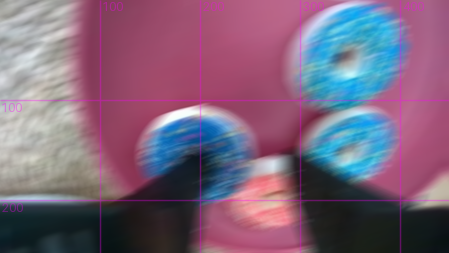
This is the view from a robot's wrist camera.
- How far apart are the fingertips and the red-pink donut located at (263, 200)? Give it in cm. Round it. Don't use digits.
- three centimetres
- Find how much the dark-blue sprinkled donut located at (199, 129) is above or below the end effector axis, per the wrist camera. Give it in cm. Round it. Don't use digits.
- up by two centimetres
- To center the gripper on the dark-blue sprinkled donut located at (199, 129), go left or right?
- left
